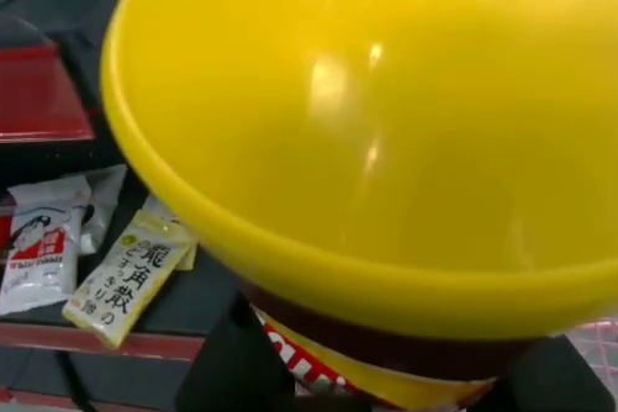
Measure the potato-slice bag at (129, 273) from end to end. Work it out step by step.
Real size: about 18.2 cm
Edges: (88, 329), (168, 221)
Apparent size = sqrt((168 - 88)^2 + (329 - 221)^2) = 134 px
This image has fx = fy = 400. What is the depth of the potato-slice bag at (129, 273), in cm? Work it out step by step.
Distance = focal length * real size / apparent size = 400 * 18.2 / 134 = 54.3 cm
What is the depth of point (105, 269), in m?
0.587
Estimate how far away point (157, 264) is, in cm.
57.5
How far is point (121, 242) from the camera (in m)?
0.614
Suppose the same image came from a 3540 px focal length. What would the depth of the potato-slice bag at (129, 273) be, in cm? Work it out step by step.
Distance = focal length * real size / apparent size = 3540 * 18.2 / 134 = 480.8 cm
